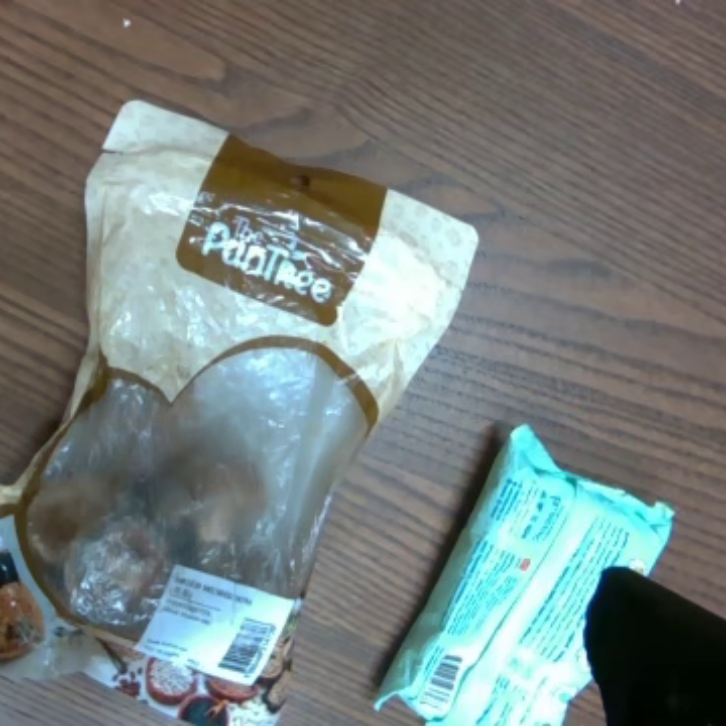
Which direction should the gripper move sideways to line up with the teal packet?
Right
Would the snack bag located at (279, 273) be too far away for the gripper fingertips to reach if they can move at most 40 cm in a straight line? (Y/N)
N
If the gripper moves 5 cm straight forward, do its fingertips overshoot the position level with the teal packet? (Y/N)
N
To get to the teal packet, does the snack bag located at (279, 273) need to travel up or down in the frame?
Down
